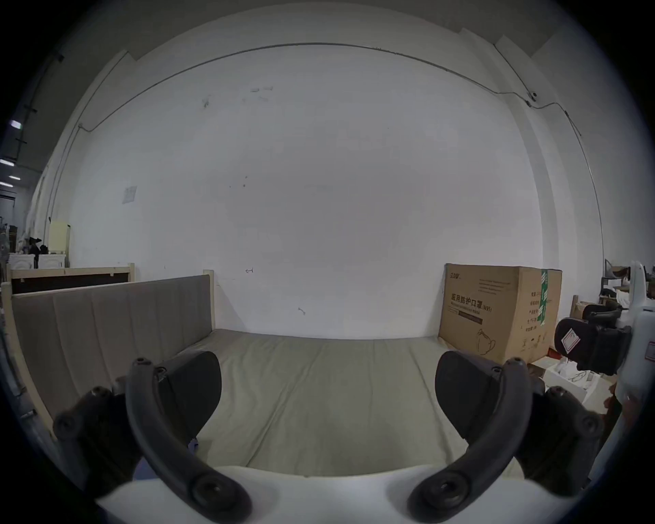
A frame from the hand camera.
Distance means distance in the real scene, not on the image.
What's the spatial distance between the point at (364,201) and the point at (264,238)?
651 mm
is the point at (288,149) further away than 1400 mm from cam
nope
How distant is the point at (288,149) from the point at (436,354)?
1524 mm
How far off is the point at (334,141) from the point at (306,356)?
1303 mm
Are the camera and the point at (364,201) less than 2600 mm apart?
yep
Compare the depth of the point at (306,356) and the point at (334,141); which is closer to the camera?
the point at (306,356)
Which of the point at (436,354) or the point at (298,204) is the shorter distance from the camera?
the point at (436,354)
